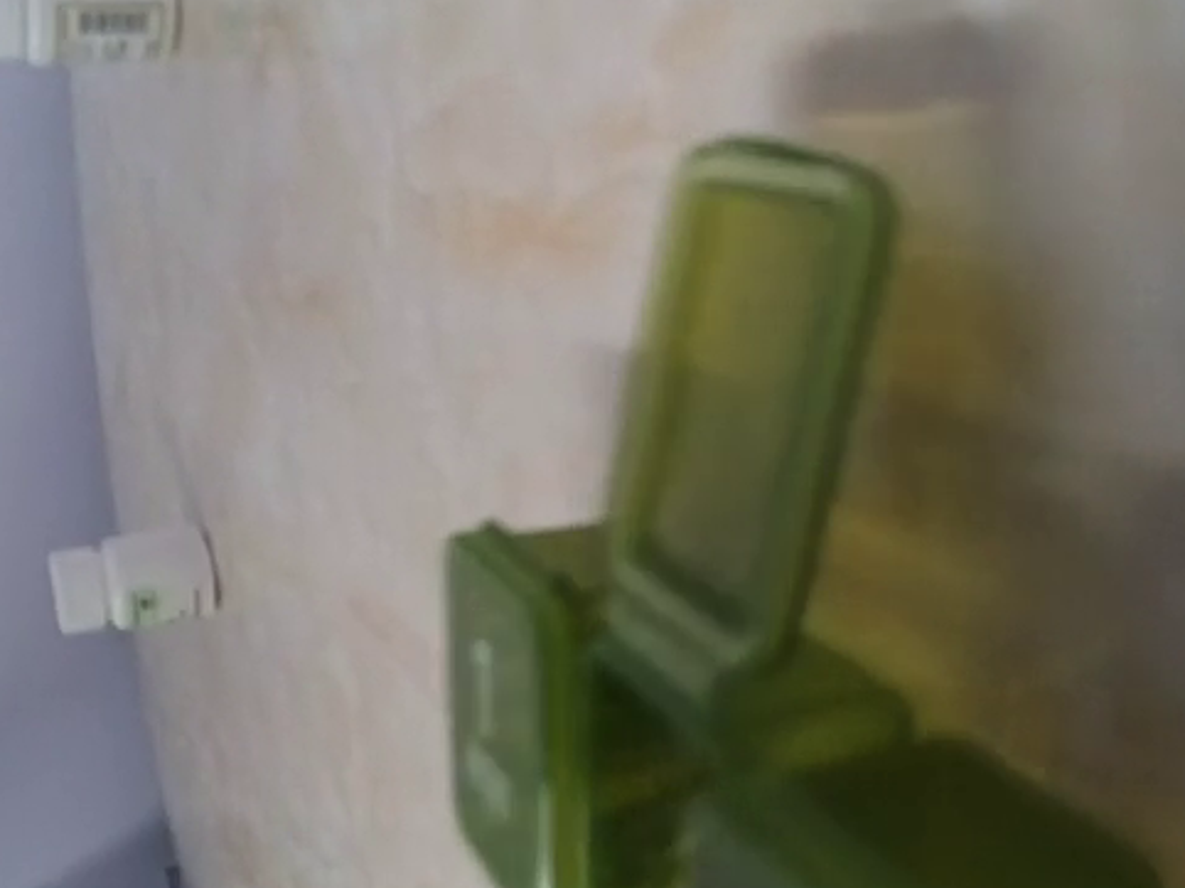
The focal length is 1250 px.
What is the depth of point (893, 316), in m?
0.11
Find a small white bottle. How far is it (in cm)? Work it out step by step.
Pixel: (153, 576)
Edge pixels: (55, 595), (213, 568)
Size in the image = √((213 - 55)² + (595 - 568)²) = 160 px
Real size ≈ 5.0 cm
Distance from the camera = focal length · real size / size in the image = 1250 · 5.0 / 160 = 39.1 cm
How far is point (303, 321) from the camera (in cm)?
25.4
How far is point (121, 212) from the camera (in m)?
0.45
